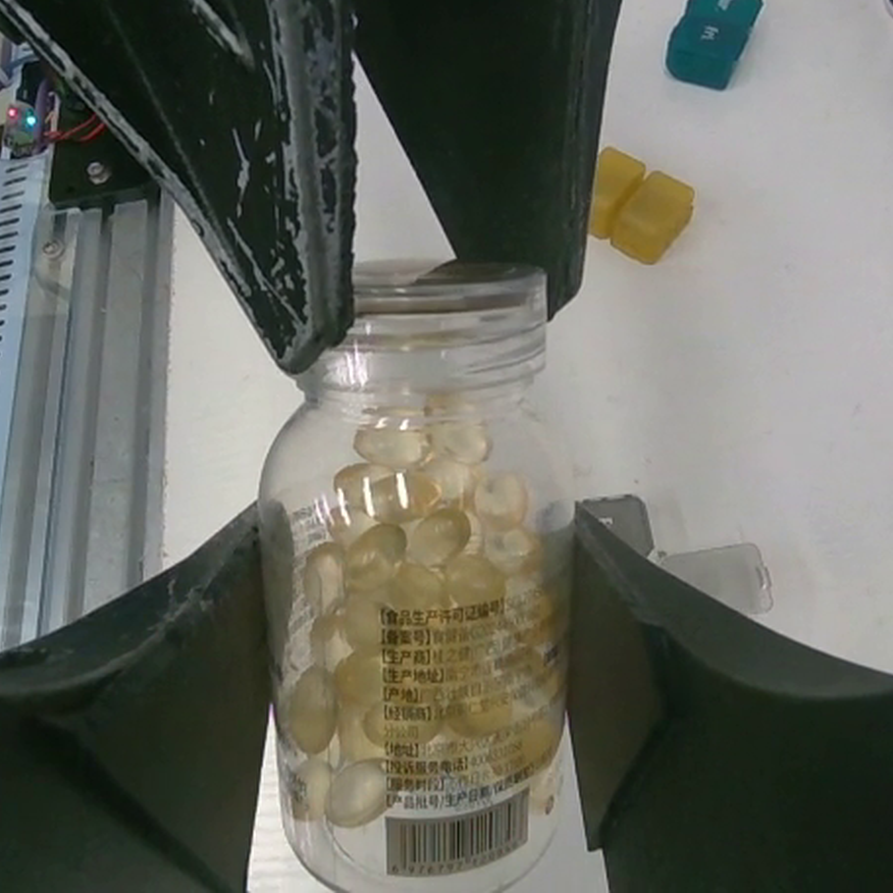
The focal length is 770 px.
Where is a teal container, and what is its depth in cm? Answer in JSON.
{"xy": [713, 34], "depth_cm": 43.0}
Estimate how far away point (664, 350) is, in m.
0.378
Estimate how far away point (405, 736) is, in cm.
10.8
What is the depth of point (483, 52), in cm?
10.8
